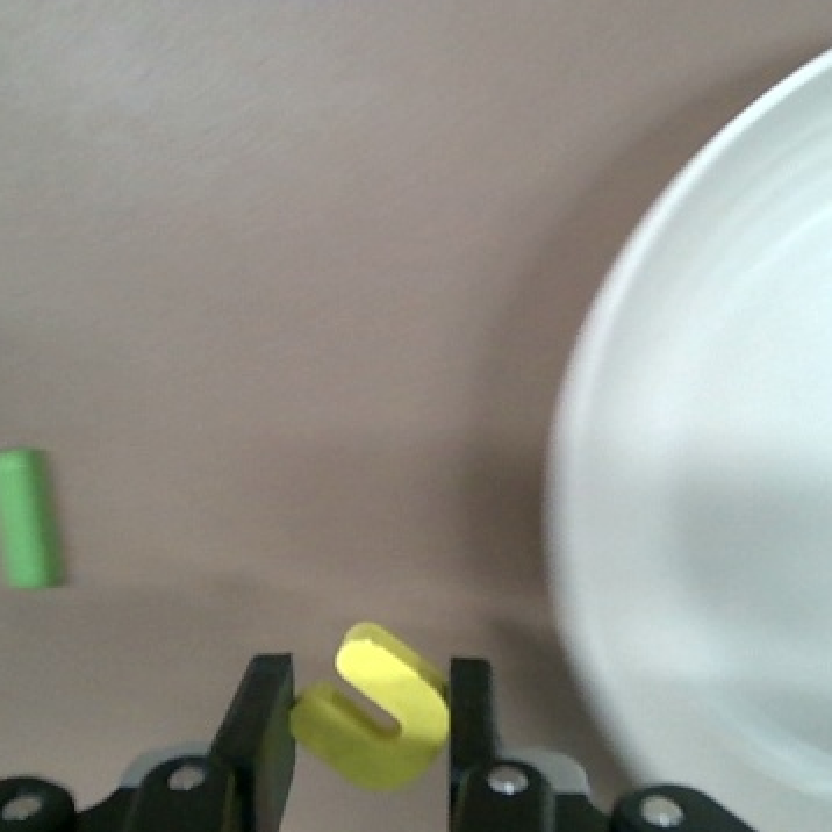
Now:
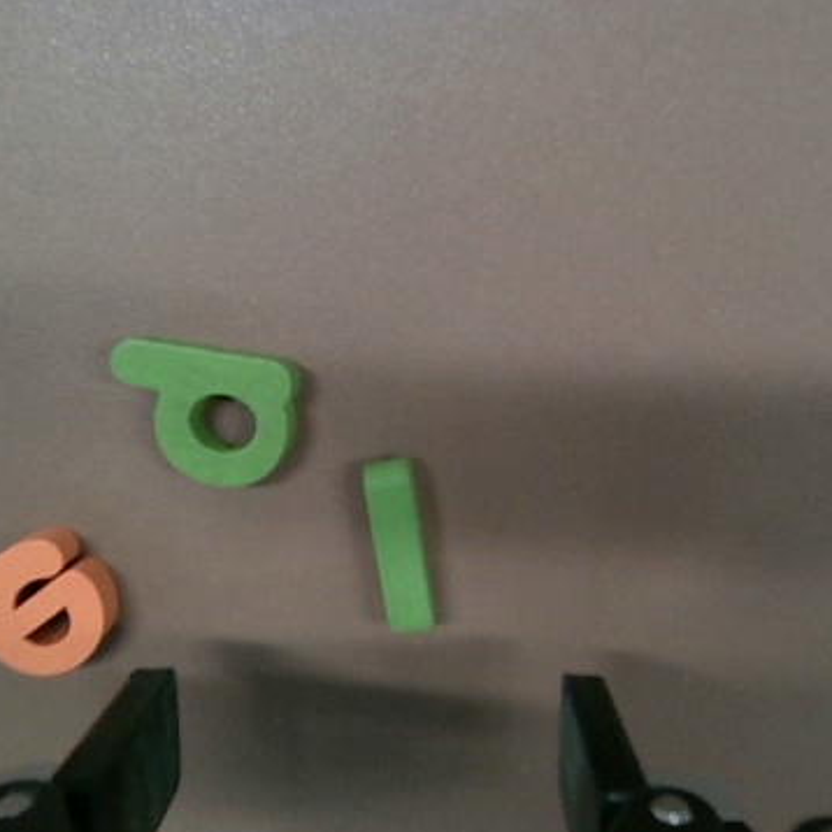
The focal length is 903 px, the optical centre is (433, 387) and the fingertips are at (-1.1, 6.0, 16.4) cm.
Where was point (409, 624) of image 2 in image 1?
[23, 581]
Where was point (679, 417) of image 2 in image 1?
[243, 435]
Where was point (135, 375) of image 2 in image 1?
out of view
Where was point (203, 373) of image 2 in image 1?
out of view
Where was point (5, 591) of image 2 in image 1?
out of view
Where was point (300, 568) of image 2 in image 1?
out of view
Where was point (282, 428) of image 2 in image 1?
out of view
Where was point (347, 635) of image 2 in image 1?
out of view
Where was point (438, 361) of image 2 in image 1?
[56, 376]
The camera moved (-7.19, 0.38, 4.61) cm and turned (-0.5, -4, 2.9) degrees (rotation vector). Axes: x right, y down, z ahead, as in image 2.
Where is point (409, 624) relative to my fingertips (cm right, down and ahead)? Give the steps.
Same point in image 1: (23, 581)
Lens distortion: small
Corrected for the turn = (23, 581) rotated by (0.5, 4, -2.9) degrees = (107, 586)
Parallax in x = 107 - 409 = -302 px
Pixels from centre = 107 - 433 = -326 px
Depth = (focal length × move right - pixels from centre × move ahead) / parallax = (903 × (-7.19) - (-326) × 4.61) / (-302) = (-6492.57 - (-1502.86)) / (-302) = -4989.71 / (-302) = 16.5 cm
Right of the camera = (x - centre x) × depth / focal length = (409 - 433) × 16.5 / 903 = -0.4 cm
Down from the camera = (y - centre y) × depth / focal length = (624 - 387) × 16.5 / 903 = 4.3 cm
From the fingertips = (right, down, depth) - fingertips = (-0.4, 4.3, 16.5) - (-1.1, 6.0, 16.4) = (0.7, -1.7, 0.1) cm
Between the fingers? maybe
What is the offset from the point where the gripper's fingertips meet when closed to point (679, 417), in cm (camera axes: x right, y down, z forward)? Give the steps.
Same point in image 1: (243, 435)
Lens distortion: small
Corrected for the turn = (243, 435) rotated by (0.5, 4, -2.9) degrees = (310, 434)
Parallax in x = 310 - 679 = -369 px
Pixels from centre = 310 - 433 = -123 px
Depth = (focal length × move right - pixels from centre × move ahead) / parallax = (903 × (-7.19) - (-123) × 4.61) / (-369) = (-6492.57 - (-567.03)) / (-369) = -5925.54 / (-369) = 16.1 cm
Right of the camera = (x - centre x) × depth / focal length = (679 - 433) × 16.1 / 903 = 4.4 cm
Down from the camera = (y - centre y) × depth / focal length = (417 - 387) × 16.1 / 903 = 0.5 cm
From the fingertips = (right, down, depth) - fingertips = (4.4, 0.5, 16.1) - (-1.1, 6.0, 16.4) = (5.5, -5.5, -0.3) cm
Between the fingers? no
